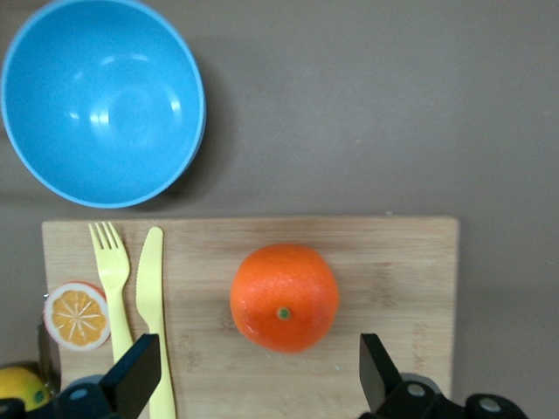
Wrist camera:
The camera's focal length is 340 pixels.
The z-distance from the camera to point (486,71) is 26 cm.
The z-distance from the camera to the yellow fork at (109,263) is 27 cm.
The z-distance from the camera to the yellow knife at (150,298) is 27 cm.
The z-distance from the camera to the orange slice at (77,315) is 27 cm.
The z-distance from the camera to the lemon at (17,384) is 27 cm.
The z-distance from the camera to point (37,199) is 28 cm.
